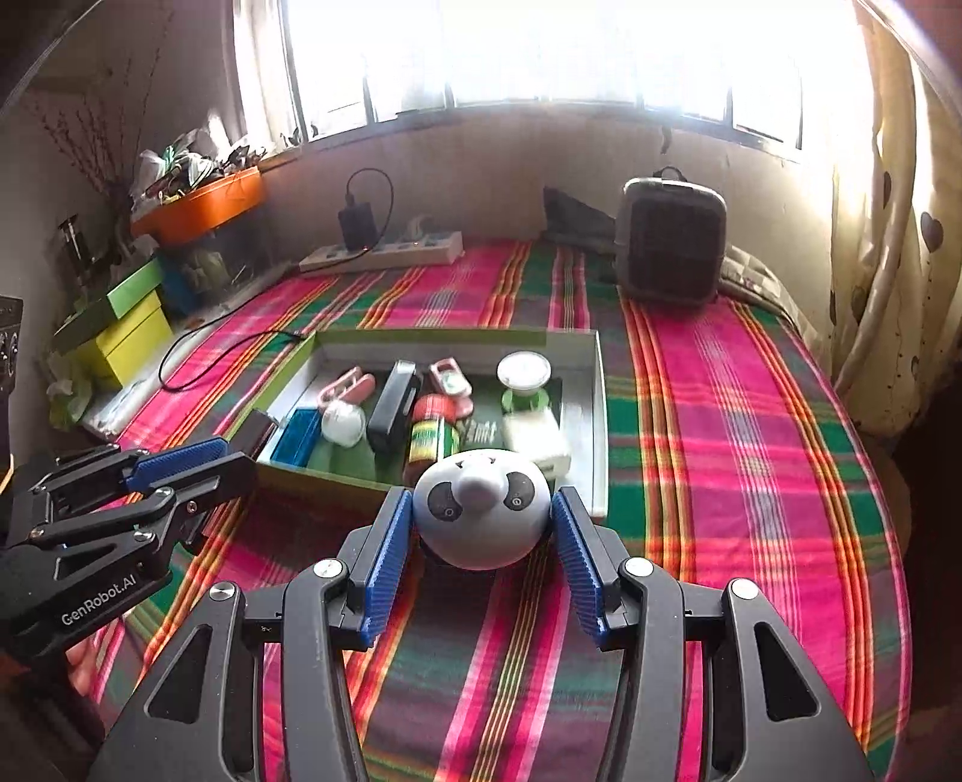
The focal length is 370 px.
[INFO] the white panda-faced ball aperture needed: 44 millimetres.
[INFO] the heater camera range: 306 millimetres.
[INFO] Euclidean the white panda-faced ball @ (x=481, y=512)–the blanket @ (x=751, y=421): 238 millimetres.
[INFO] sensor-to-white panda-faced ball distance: 110 millimetres.
